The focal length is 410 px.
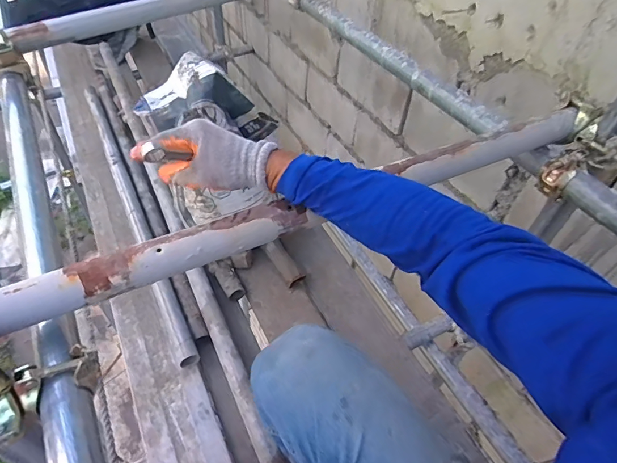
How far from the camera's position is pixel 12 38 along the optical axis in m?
0.76

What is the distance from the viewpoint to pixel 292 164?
0.48 m

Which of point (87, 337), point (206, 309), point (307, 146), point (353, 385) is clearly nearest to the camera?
point (353, 385)

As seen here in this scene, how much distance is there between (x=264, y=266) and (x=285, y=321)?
182 mm

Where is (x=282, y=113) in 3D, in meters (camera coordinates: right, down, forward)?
(-0.136, -0.606, 2.077)

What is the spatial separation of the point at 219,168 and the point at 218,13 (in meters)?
1.88

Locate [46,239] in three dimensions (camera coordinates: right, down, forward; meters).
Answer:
(-0.356, 0.010, 0.539)

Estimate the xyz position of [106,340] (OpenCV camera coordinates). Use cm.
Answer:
(-57.6, 30.9, 113.7)

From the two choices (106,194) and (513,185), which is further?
(106,194)

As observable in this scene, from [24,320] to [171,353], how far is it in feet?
1.95

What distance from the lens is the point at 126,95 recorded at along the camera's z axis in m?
1.48

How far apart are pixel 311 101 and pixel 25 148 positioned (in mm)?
1332

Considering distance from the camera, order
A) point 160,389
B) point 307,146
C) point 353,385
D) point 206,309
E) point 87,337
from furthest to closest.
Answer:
point 307,146 > point 87,337 > point 206,309 > point 160,389 > point 353,385

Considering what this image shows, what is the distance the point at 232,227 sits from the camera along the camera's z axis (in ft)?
1.53

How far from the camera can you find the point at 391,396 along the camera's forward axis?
50.1 centimetres

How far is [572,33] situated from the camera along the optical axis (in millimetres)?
767

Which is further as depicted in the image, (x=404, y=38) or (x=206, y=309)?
(x=404, y=38)

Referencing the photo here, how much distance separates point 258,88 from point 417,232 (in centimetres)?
211.0

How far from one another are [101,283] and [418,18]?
41.19 inches

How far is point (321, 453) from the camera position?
456mm

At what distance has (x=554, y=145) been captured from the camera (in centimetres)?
67.1

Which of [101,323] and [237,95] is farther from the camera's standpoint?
[101,323]

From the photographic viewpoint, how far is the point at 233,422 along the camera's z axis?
88.8 centimetres
